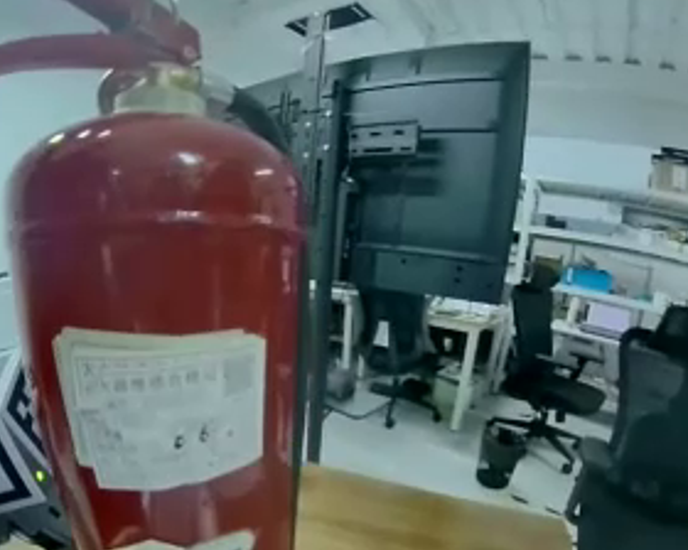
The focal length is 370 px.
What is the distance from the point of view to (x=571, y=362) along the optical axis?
2.120 metres

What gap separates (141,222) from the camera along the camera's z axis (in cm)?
10.7

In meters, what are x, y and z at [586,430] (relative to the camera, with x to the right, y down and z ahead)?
(1.712, 0.962, 2.172)

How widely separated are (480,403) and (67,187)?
296.6 cm

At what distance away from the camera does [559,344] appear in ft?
7.804

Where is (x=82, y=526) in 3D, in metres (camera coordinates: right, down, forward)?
(-0.113, 0.098, 0.109)

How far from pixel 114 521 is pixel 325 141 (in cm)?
103.6

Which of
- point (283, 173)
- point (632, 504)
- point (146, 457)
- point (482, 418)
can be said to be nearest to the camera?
point (146, 457)

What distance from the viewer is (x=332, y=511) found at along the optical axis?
0.434 metres

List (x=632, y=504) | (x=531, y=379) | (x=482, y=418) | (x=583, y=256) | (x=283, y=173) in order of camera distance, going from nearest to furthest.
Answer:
(x=283, y=173)
(x=632, y=504)
(x=531, y=379)
(x=482, y=418)
(x=583, y=256)

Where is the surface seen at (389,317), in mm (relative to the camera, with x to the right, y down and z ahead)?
(273, 249, 2229)

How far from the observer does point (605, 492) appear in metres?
0.920

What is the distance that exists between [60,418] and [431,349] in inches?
90.91

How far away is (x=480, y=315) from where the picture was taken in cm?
237.1

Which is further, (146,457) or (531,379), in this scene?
(531,379)

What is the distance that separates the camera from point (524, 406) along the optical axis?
267.6cm

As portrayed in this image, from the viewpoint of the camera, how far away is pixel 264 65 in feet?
9.661

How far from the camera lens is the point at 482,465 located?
65.03 inches

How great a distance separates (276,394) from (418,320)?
2118 millimetres

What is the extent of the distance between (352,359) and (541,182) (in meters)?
2.153

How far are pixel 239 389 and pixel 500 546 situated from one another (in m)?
0.471

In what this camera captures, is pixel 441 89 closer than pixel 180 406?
No

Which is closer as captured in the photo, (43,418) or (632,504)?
(43,418)
